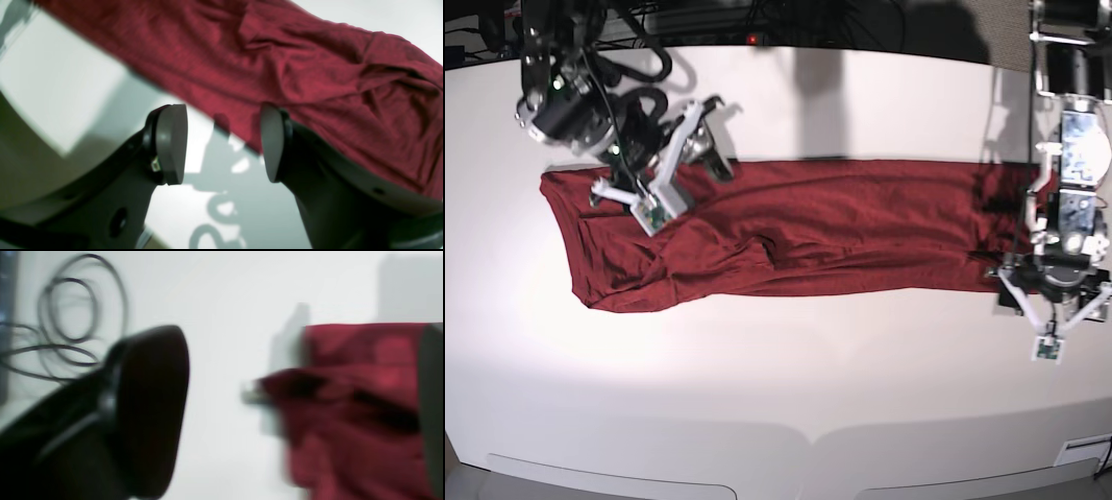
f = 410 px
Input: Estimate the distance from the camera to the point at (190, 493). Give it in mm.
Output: Approximately 294 mm.
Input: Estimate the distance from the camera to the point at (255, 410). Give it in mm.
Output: Approximately 266 mm.
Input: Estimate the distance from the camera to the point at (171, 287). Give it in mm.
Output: Approximately 328 mm.
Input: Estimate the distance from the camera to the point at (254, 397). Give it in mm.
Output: Approximately 268 mm.
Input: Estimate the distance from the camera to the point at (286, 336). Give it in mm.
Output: Approximately 257 mm.
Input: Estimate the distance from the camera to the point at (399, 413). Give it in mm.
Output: Approximately 202 mm.
